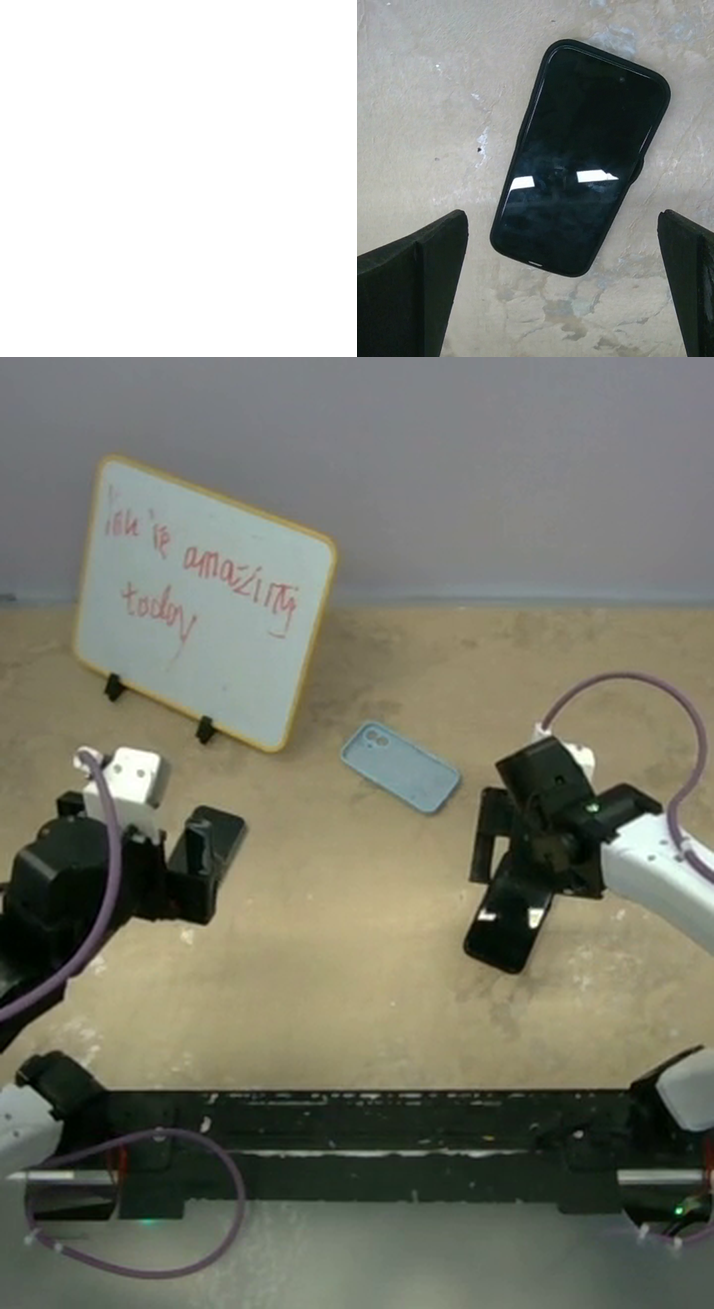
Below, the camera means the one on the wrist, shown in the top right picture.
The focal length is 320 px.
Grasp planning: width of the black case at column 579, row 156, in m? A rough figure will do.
0.08 m
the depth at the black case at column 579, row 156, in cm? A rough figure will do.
20 cm
